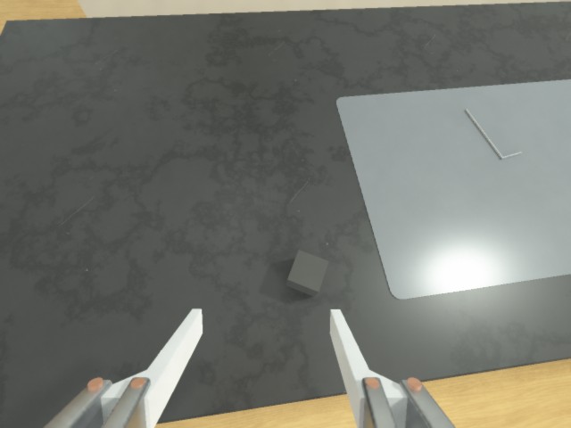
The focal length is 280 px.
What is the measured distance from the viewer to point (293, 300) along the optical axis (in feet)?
0.854

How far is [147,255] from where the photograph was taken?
0.893 feet

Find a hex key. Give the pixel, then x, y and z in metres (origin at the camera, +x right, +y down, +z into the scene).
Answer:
(488, 140), at (0.248, -0.090, 0.344)

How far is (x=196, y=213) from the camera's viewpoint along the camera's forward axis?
29.2 cm

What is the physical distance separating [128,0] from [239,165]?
584 millimetres

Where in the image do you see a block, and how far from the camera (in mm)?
[307, 273], 243 mm

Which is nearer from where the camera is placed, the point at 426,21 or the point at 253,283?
the point at 253,283

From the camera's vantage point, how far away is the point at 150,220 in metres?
0.287

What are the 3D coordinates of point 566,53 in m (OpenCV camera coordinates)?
(0.423, -0.241, 0.422)

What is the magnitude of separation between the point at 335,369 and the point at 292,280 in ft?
0.277

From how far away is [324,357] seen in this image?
9.54 inches

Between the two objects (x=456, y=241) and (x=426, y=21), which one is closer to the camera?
(x=456, y=241)

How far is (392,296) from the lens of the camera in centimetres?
26.6

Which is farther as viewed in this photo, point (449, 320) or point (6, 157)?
point (6, 157)

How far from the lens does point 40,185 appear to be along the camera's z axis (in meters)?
0.298

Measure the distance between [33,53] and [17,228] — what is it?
0.260m

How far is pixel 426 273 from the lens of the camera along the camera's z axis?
0.275 metres

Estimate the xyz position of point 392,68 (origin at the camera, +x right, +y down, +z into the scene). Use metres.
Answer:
(0.149, -0.204, 0.394)

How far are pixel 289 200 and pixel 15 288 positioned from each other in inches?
10.51
